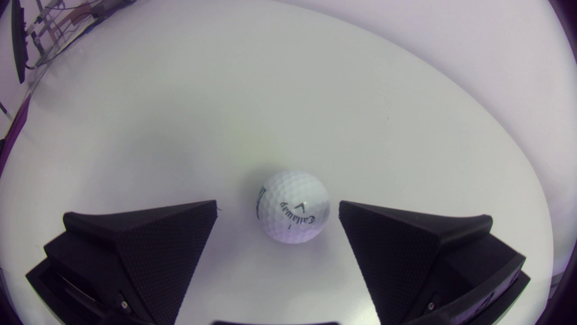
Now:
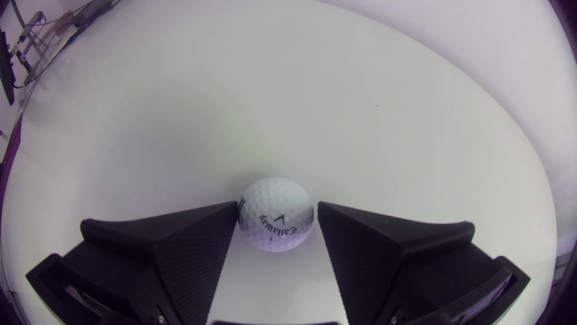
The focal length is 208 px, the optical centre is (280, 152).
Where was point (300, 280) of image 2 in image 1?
[311, 276]
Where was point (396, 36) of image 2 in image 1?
[407, 56]
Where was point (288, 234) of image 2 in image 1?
[307, 223]
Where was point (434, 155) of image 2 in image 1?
[439, 166]
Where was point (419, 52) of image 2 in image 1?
[428, 73]
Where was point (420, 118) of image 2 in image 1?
[427, 132]
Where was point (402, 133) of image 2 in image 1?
[410, 144]
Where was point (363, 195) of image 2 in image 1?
[373, 197]
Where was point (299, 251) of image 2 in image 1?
[311, 247]
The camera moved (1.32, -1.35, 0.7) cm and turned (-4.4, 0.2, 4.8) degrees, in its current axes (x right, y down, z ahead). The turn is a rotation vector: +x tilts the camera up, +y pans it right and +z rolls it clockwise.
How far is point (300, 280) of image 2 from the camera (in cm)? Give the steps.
Same point in image 1: (311, 276)
Lens distortion: too large to triangulate
Depth: about 11.6 cm
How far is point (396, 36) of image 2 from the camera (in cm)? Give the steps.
Same point in image 1: (407, 56)
Lens distortion: too large to triangulate
Depth: about 22.7 cm
